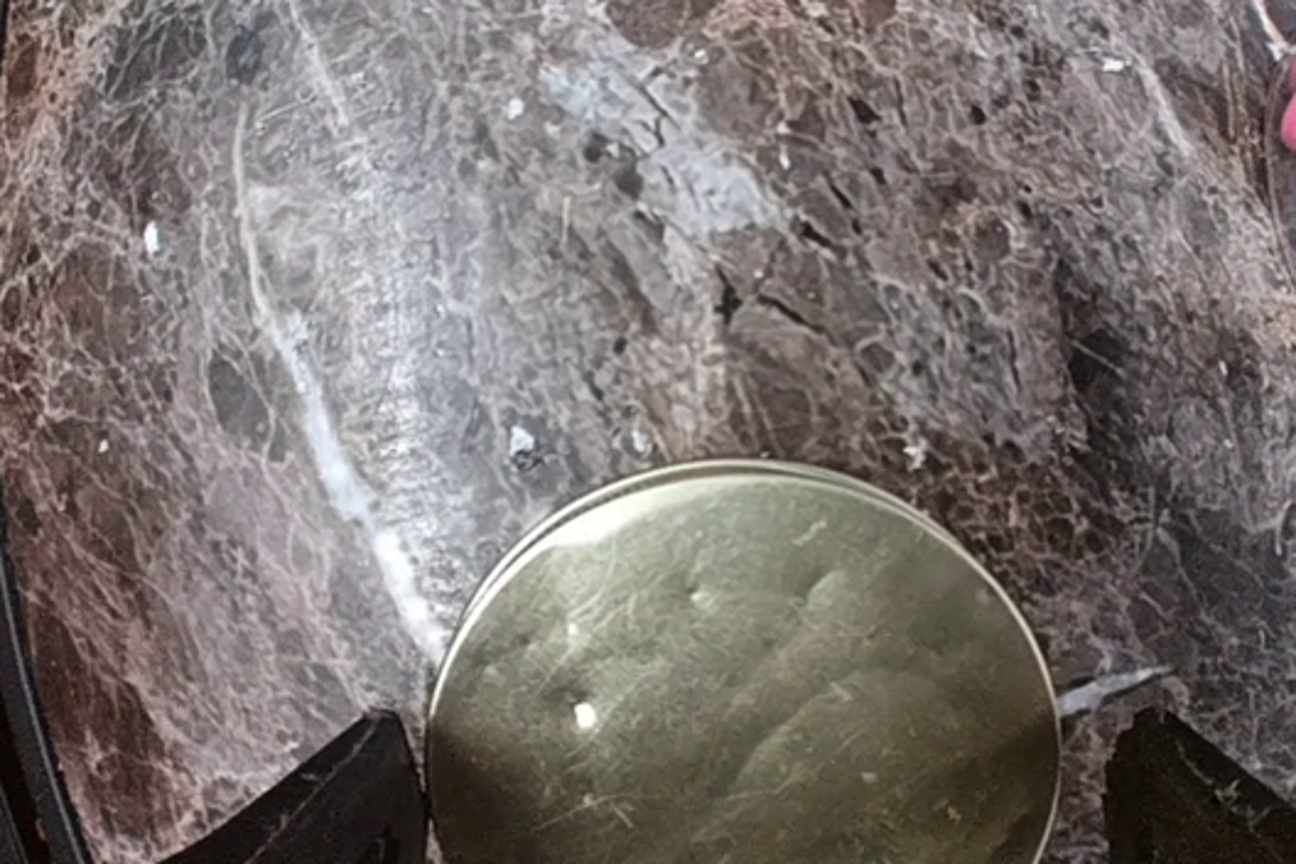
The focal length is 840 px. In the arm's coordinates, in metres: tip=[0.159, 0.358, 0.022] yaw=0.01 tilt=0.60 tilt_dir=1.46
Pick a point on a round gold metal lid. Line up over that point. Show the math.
Round gold metal lid: at (740, 698)
Spot straight below the gripper: (765, 769)
Offset right in the picture ≈ -0.003 m
Offset up in the picture ≈ 0.010 m
Picture right, in the arm's axes = (cos(yaw), sin(yaw)) = (cos(0.01), sin(0.01)) = (1.000, 0.010)
Picture up, in the arm's axes = (-sin(yaw), cos(yaw)) = (-0.010, 1.000)
Move = offset right * picture right + offset up * picture up = -0.003 * (1.000, 0.010) + 0.010 * (-0.010, 1.000) = (-0.003, 0.010) m
New position = tip + move = (0.159, 0.358) + (-0.003, 0.010) = (0.156, 0.368) m
Length of the move = sqrt((-0.003)^2 + 0.010^2) = 0.010 m
Lined up to begin with (within 0.02 m)? 0.010 < 0.02, so yes
